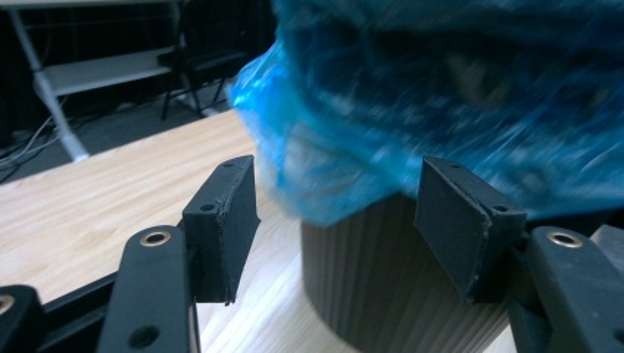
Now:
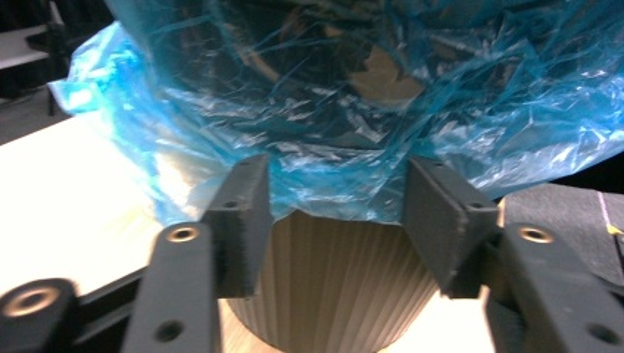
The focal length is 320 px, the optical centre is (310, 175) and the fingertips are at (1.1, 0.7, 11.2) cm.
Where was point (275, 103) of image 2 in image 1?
[399, 106]
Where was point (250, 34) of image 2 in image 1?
[389, 59]
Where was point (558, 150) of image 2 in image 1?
out of view
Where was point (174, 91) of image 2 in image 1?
[325, 96]
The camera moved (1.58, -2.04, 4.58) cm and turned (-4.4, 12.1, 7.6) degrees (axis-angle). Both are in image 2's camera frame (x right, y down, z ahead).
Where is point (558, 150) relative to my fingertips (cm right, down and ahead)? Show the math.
Same point in image 1: out of view, so can't triangulate
Depth by eye ~ 12.2 cm
Right of the camera ~ 9.6 cm
Down from the camera ~ -1.0 cm
From the fingertips = (right, down, depth) - fingertips = (9.6, -1.0, 12.2) - (1.1, 0.7, 11.2) = (8.5, -1.7, 1.0) cm
Between the fingers? no
